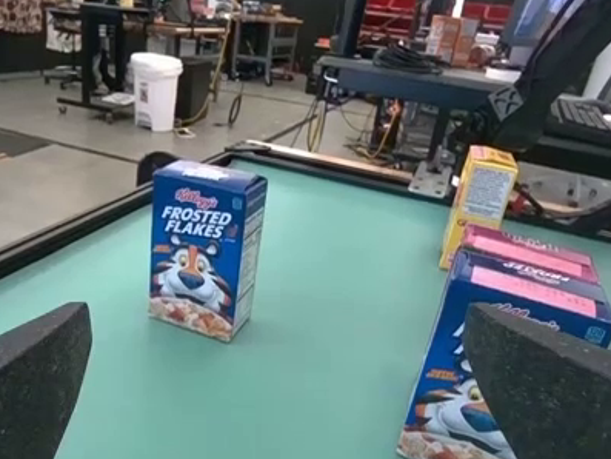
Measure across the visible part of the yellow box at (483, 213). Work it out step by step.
Actual span: about 4.7 cm
Edge pixels: (453, 204), (500, 218)
Apparent span = sqrt((500 - 453)^2 + (218 - 204)^2) = 49 px
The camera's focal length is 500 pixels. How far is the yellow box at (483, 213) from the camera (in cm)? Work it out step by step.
Depth = focal length * actual span / apparent span = 500 * 4.7 / 49 = 48.0 cm
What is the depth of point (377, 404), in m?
0.340
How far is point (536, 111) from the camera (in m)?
0.605
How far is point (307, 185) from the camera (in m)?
0.756
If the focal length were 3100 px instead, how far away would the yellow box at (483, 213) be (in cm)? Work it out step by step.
Depth = focal length * actual span / apparent span = 3100 * 4.7 / 49 = 297.3 cm
